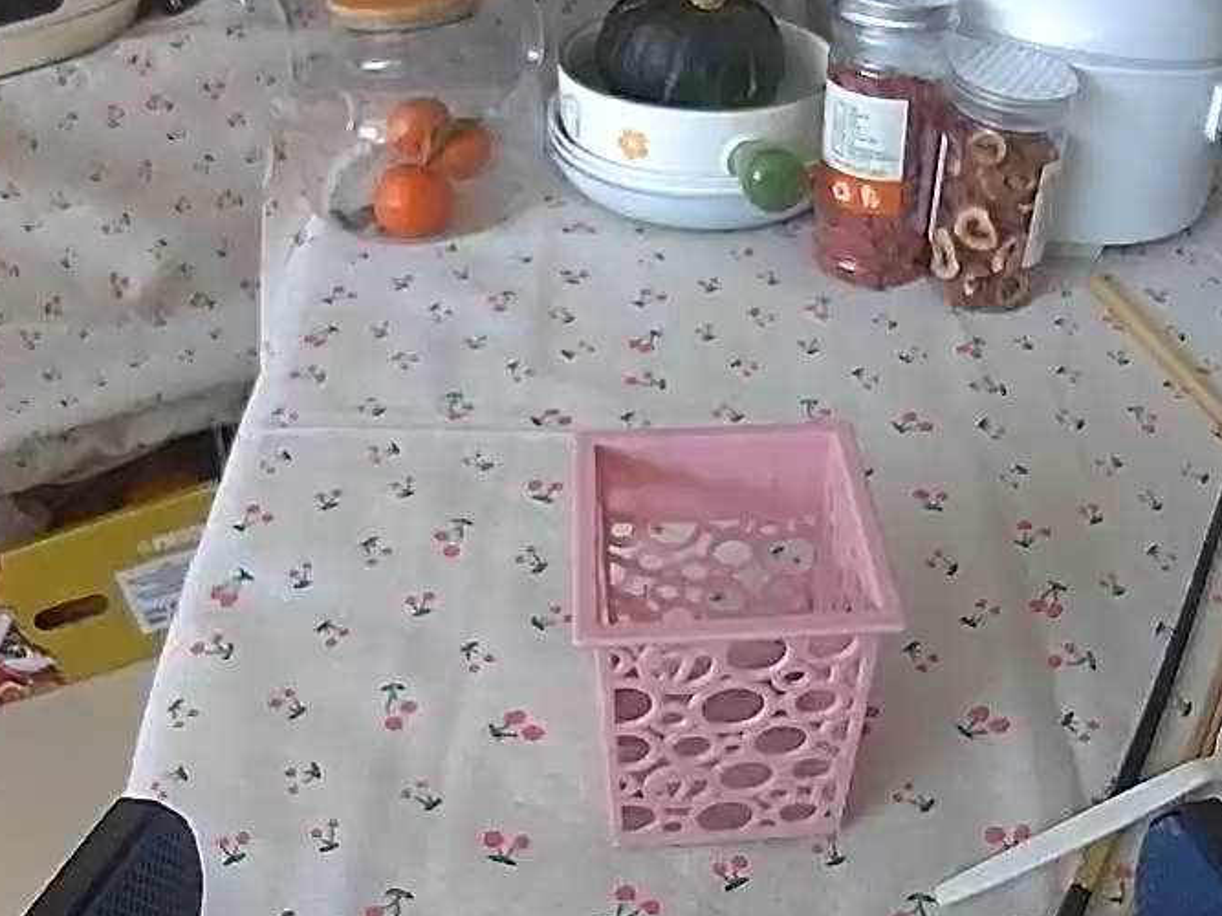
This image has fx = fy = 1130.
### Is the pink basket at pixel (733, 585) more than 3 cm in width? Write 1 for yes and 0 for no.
1

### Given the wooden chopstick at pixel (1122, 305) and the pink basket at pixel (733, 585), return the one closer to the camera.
The pink basket

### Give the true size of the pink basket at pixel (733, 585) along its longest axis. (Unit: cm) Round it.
12 cm

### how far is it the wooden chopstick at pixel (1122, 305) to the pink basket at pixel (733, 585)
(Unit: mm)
310 mm

